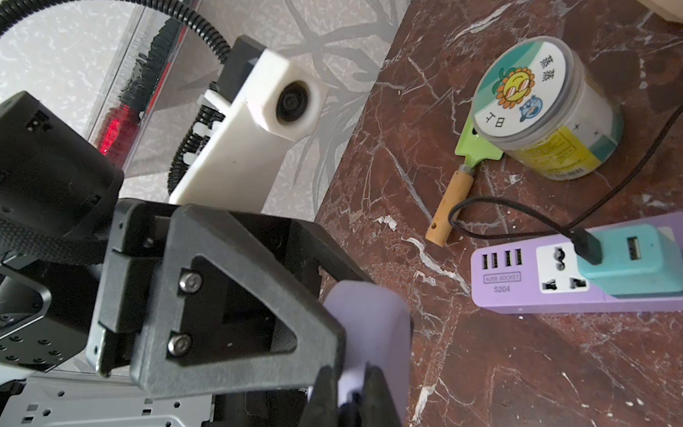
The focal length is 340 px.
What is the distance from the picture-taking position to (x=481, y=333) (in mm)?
330

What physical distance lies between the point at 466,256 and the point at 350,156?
0.330 meters

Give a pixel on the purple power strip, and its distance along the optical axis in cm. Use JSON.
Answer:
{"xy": [531, 294], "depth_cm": 26.9}

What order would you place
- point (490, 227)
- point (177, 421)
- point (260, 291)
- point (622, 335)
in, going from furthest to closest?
point (177, 421), point (490, 227), point (622, 335), point (260, 291)

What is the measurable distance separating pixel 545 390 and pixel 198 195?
0.285 m

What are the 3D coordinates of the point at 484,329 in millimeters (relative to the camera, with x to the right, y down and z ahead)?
(134, 100, 329)

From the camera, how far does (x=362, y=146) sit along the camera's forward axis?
2.017 feet

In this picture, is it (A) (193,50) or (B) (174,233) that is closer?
(B) (174,233)

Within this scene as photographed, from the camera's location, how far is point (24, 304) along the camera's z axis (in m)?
0.201

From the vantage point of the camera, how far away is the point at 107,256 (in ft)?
0.458

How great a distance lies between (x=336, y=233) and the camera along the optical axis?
1.971 ft

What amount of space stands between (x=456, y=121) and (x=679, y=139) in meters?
0.224

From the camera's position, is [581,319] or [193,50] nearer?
[581,319]

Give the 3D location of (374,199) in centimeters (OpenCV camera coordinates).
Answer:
(5.2, -2.3, 53.7)

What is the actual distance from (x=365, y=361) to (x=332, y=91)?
25.22 inches

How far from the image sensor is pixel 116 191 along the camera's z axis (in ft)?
0.632

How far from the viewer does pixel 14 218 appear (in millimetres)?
162

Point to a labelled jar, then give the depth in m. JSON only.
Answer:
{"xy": [552, 125], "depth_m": 0.239}

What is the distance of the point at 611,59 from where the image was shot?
0.291m
